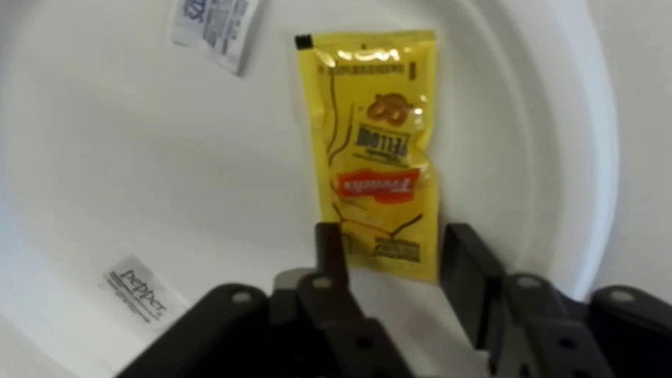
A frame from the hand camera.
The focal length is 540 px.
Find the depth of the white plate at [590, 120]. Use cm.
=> 13.3
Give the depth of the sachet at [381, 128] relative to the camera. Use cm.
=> 15.4
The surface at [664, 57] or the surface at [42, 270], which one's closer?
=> surface at [664, 57]
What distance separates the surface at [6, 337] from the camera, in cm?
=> 24.5
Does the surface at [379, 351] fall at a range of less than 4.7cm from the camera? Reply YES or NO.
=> NO.
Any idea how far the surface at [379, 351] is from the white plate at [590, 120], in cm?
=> 7.8
